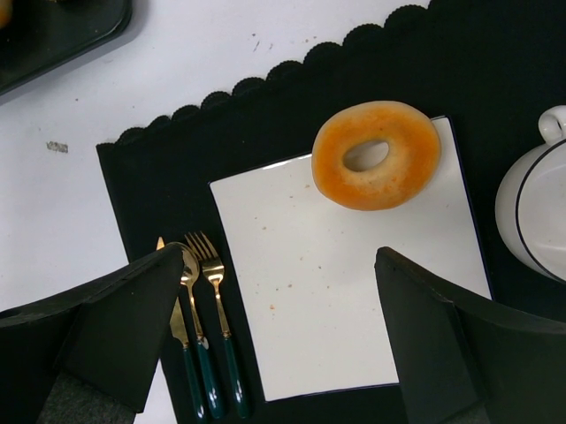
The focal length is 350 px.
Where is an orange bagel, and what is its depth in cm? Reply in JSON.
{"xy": [395, 180], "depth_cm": 25.5}
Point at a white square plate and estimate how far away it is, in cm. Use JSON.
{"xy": [303, 251], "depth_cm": 31.6}
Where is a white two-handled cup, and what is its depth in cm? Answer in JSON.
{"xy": [531, 194], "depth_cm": 24.9}
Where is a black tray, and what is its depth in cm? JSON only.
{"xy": [48, 33], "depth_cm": 38.7}
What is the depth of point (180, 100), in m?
0.352
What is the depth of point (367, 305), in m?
0.305
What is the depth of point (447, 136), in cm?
27.4
